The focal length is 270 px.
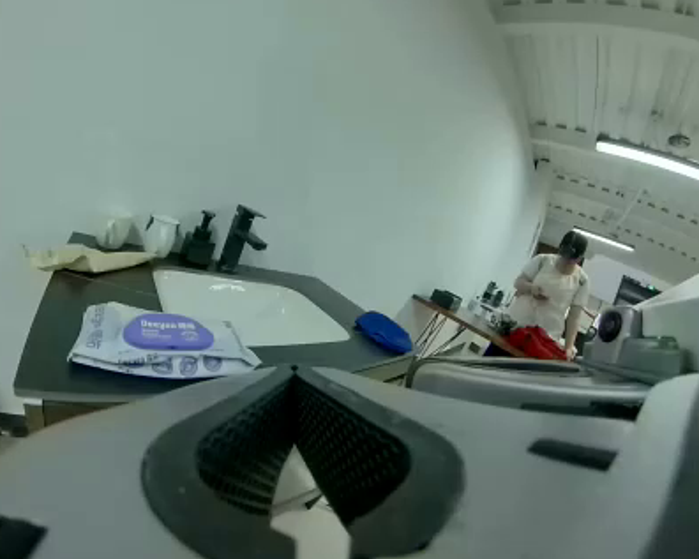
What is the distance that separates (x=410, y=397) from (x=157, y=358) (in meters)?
0.278

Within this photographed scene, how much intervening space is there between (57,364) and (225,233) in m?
0.557

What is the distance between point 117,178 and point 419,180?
1234 mm

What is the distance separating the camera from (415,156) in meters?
1.170

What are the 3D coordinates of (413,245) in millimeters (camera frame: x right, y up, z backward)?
(353, 177, -1462)

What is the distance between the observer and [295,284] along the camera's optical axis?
33.40 inches

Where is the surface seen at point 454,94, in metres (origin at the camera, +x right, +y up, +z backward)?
(0.620, 0.974, -1.244)

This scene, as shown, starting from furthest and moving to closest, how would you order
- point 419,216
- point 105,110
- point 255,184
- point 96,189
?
point 419,216
point 255,184
point 96,189
point 105,110

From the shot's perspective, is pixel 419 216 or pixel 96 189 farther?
pixel 419 216

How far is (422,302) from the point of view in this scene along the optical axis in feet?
5.860

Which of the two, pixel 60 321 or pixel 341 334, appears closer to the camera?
pixel 60 321

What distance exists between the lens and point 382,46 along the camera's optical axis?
0.787 metres

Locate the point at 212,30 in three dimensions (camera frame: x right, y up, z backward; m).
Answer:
(-0.294, 0.586, -0.405)

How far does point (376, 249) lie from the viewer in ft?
4.037

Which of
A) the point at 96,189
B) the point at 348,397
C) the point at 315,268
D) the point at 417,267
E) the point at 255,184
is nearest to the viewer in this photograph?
the point at 348,397

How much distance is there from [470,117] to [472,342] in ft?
8.565

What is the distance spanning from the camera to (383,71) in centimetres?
84.0

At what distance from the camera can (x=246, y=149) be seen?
0.612m

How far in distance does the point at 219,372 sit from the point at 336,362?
243 millimetres

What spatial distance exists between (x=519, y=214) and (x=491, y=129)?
179.8 cm

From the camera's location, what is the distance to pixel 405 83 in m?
0.947

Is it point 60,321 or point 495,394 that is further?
point 60,321

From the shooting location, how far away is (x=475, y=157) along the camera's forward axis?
166.4 centimetres
